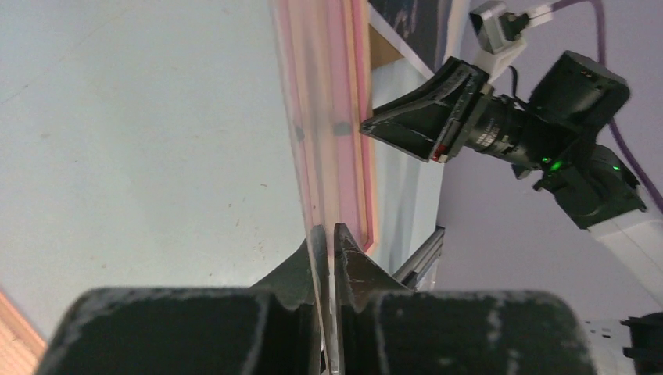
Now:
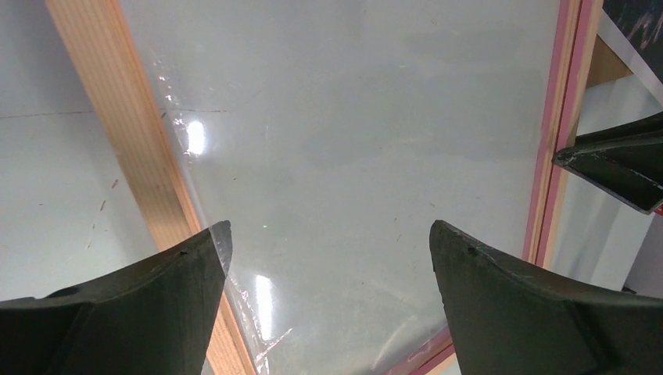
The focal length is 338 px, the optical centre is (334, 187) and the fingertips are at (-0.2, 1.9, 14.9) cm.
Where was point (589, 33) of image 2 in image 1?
[363, 21]
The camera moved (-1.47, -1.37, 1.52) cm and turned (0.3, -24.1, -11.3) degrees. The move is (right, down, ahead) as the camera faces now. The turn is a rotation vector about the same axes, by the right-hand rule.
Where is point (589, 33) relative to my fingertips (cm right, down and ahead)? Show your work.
Same point in image 1: (363, 21)
Lens distortion: small, but the parallax is too slight for a reliable depth
Depth ≈ 26.0 cm
Right of the camera ≈ 20.0 cm
Down from the camera ≈ -12.1 cm
Offset = (right, down, depth) - fingertips = (20.0, -12.1, 26.0) - (-0.2, 1.9, 14.9) = (20.2, -14.0, 11.1) cm
Between the fingers? no
